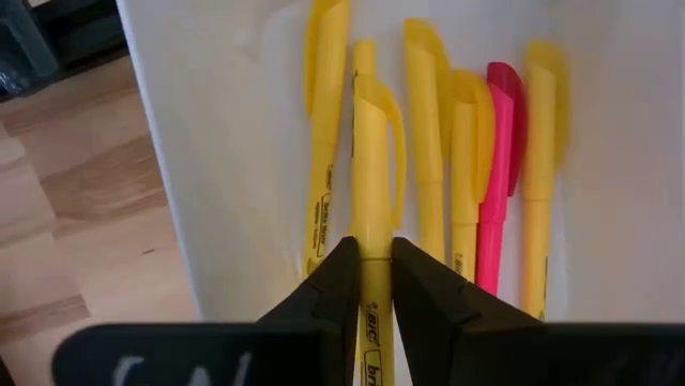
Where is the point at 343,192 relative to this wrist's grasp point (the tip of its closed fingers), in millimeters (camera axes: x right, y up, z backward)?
(-11, 21, -39)

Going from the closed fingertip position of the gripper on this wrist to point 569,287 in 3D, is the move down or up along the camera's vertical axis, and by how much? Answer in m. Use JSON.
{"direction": "down", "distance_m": 0.023}

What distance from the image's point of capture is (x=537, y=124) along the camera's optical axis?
13.6 cm

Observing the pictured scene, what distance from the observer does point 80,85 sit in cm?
15.1

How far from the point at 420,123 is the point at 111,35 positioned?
13.0cm

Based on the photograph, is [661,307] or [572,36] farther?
[661,307]

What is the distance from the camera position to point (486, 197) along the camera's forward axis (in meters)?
0.14

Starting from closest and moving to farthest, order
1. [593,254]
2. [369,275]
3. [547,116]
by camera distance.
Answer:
[369,275], [547,116], [593,254]

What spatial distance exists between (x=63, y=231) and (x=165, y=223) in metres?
0.05

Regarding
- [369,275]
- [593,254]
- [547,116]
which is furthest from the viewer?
[593,254]

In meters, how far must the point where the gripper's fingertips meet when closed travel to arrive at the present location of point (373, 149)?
0.03

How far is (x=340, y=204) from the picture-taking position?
0.15 metres

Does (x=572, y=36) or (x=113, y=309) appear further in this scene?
(x=113, y=309)

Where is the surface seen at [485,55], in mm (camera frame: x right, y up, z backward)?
(57, 57, -140)

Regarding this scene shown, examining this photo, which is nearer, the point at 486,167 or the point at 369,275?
the point at 369,275

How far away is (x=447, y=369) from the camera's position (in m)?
0.06

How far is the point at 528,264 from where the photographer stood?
0.15 meters

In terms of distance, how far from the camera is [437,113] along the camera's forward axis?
5.41 inches

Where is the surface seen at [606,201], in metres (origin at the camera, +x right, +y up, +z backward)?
(0.116, -0.002, -0.153)

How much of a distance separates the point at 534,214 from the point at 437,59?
0.08m

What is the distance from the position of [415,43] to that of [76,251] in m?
0.18

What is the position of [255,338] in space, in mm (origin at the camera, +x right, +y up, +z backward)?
(-9, -14, -35)

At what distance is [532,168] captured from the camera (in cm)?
14.0

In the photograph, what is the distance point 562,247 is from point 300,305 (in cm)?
13.8

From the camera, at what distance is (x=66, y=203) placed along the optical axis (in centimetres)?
16.0

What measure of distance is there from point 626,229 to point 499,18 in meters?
0.11

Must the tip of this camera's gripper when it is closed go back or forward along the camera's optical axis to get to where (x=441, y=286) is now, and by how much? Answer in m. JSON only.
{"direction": "back", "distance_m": 0.037}
